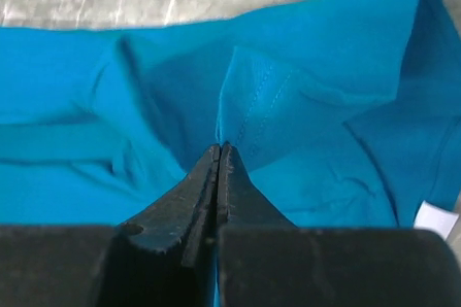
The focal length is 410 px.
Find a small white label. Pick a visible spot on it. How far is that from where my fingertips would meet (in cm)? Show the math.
Where the fingertips would meet: at (221, 155), depth ≈ 14.9 cm
Small white label: at (434, 218), depth ≈ 26.9 cm
Ahead = object depth − fingertip depth = 26.9 − 14.9 = 12.0 cm
Right of the fingertips ≈ 13.8 cm
Down from the fingertips ≈ 5.8 cm
Distance = √(ahead² + right² + down²) = √(12.0² + 13.8² + 5.8²) = 19.2 cm
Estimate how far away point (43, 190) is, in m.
0.350
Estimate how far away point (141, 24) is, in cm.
32.1
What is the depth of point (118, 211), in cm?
33.2
